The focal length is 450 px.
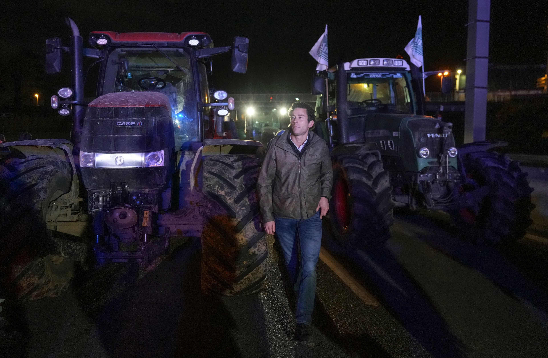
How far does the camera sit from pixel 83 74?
5.16 m

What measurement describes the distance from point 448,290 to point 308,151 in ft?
7.50

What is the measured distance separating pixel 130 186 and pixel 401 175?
4.13m

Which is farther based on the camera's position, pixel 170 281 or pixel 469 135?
pixel 469 135

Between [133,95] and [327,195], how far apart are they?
7.39ft

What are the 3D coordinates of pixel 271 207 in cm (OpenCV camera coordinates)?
(-2, 24, 373)

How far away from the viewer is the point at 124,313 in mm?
4160

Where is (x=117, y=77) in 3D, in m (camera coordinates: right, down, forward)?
(-2.00, -1.30, 5.71)

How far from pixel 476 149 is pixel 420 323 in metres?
3.62

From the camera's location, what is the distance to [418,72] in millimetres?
7945

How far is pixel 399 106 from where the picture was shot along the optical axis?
7.97 m

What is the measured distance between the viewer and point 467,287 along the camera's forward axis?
4.75 meters

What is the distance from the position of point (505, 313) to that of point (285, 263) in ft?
6.80

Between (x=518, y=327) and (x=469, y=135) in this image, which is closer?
(x=518, y=327)

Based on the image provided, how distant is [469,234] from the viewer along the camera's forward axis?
6.54 meters

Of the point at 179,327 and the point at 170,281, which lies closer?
the point at 179,327

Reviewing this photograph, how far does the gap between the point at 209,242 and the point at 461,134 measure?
30.3m

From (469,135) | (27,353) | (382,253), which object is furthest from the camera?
(469,135)

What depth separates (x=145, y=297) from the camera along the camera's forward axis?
4531 millimetres

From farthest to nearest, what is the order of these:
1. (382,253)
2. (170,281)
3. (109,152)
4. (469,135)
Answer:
(469,135) → (382,253) → (170,281) → (109,152)

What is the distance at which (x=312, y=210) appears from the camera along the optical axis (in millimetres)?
3748

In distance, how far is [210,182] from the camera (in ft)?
13.0

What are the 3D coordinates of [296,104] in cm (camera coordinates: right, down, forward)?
(19, -64, 384)
